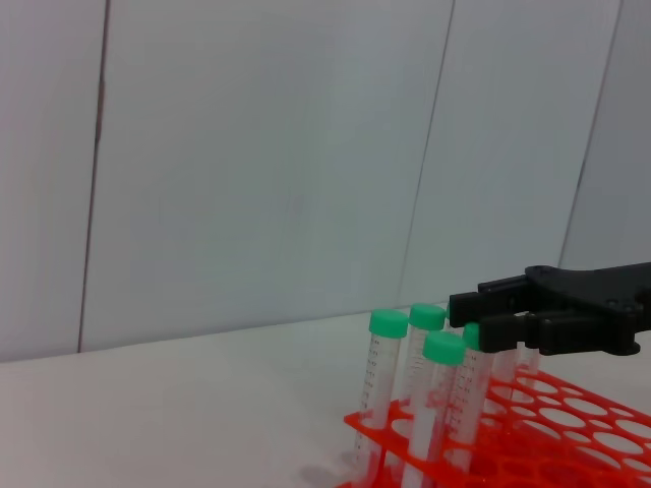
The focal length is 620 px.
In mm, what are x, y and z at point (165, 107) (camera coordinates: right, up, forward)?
(-124, 113, 505)

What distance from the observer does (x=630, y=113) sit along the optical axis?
92.0cm

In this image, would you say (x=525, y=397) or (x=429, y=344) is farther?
(x=525, y=397)

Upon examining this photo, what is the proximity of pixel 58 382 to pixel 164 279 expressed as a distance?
131 millimetres

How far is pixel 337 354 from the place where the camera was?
0.592m

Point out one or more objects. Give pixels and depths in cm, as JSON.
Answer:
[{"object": "tube", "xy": [467, 381], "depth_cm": 34.5}, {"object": "rack", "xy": [570, 428], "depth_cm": 39.1}]

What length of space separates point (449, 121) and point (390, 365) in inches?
18.14

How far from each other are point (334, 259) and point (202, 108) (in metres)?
0.234

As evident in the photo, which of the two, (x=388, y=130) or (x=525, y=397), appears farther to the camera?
(x=388, y=130)

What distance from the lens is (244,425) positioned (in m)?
0.433

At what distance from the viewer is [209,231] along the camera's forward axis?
565 mm

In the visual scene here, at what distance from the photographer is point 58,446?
373 mm

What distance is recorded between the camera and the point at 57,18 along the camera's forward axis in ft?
1.436

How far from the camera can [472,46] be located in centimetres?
72.2

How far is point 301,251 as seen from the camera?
2.118ft

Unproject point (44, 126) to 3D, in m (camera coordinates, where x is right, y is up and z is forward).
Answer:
(-0.198, 0.087, 0.452)

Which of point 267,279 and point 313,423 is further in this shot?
point 267,279

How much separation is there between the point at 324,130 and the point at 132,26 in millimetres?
213
